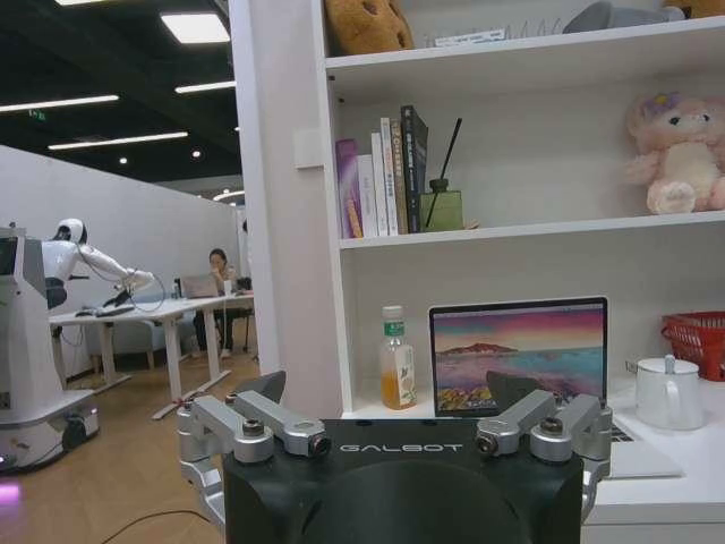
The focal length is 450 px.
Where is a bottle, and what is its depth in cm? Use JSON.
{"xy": [397, 354], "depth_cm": 87.6}
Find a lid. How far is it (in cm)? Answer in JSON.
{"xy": [653, 365], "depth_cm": 73.7}
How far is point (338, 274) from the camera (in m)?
0.87
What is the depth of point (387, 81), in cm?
93.4
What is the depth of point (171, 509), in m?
1.96
